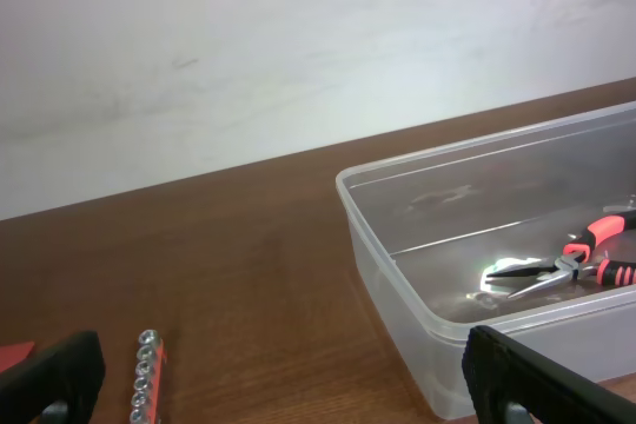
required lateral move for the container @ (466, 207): Right.
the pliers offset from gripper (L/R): Right by 25.3 cm.
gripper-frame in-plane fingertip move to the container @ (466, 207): Right by 17.0 cm, down by 8.1 cm.
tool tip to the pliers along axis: 17.0 cm.
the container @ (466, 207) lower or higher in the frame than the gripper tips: Higher.
